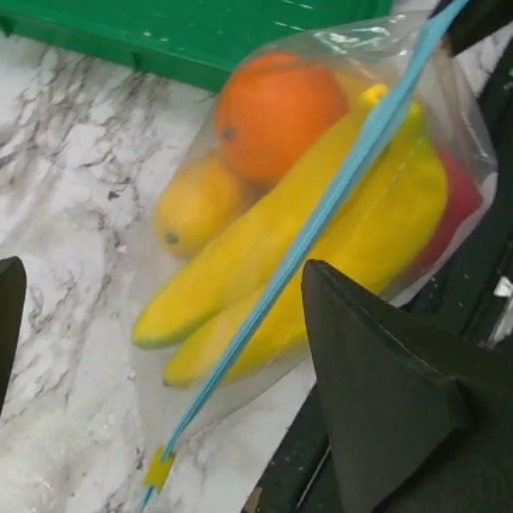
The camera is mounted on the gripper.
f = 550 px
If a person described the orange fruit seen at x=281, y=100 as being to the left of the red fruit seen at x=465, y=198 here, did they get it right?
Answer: yes
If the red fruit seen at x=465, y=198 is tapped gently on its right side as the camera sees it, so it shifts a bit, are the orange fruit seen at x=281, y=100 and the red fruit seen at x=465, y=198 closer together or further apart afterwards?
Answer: closer together
